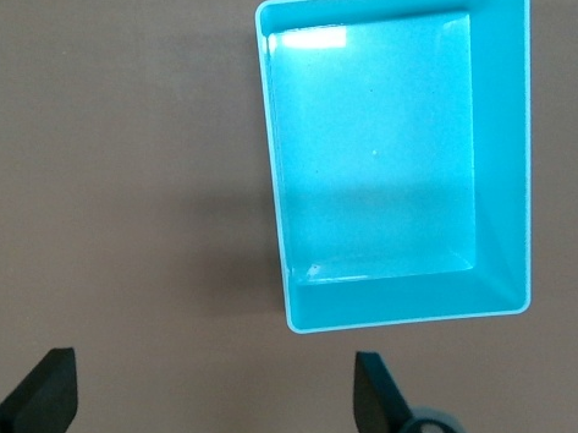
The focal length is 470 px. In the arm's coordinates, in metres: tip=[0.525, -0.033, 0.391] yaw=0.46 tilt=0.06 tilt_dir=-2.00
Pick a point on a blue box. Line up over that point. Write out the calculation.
Blue box: at (398, 85)
Spot straight below the gripper: (253, 191)
Offset right in the image ≈ 0.163 m
Offset up in the image ≈ 0.119 m
Image right, in the arm's axes = (cos(yaw), sin(yaw)) = (cos(0.46), sin(0.46)) = (0.896, 0.444)
Image up, in the arm's axes = (-sin(yaw), cos(yaw)) = (-0.444, 0.896)
Move = offset right × image right + offset up × image up = 0.163 × (0.896, 0.444) + 0.119 × (-0.444, 0.896) = (0.093, 0.179) m
Goal = tip + move = (0.525, -0.033) + (0.093, 0.179) = (0.618, 0.146) m
Length of the move = √(0.093² + 0.179²) = 0.202 m
Lined up already (within 0.02 m)? 0.202 ≥ 0.02, so no
